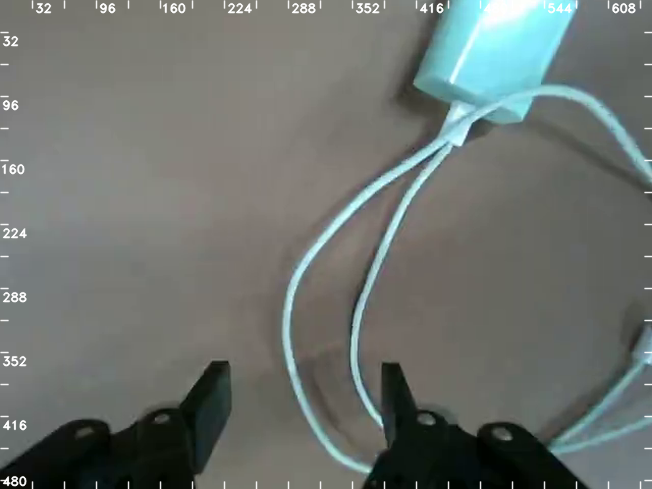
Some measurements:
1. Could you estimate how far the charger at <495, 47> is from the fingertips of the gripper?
14.1 centimeters
